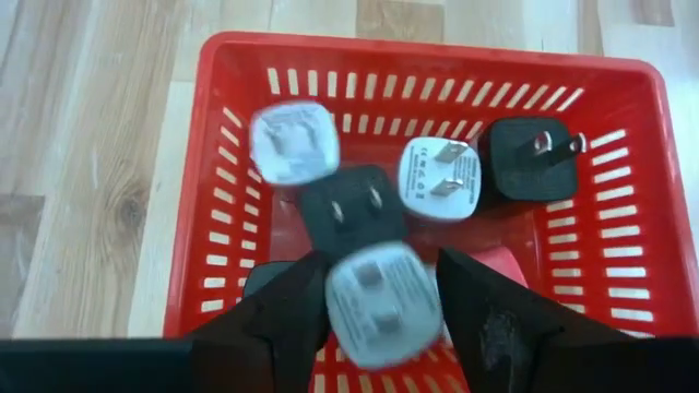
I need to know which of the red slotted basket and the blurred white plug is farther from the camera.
I think the red slotted basket.

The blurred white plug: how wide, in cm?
The blurred white plug: about 3.0 cm.

